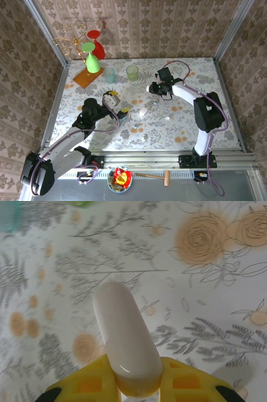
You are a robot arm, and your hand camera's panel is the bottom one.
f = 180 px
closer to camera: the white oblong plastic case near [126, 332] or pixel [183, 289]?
white oblong plastic case near [126, 332]

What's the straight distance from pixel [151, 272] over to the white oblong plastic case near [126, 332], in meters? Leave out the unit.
0.108

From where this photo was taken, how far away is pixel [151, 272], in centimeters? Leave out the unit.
17.1

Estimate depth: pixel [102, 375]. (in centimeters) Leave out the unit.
7.3

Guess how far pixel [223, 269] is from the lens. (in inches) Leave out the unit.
5.6

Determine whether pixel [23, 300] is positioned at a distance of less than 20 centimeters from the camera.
No

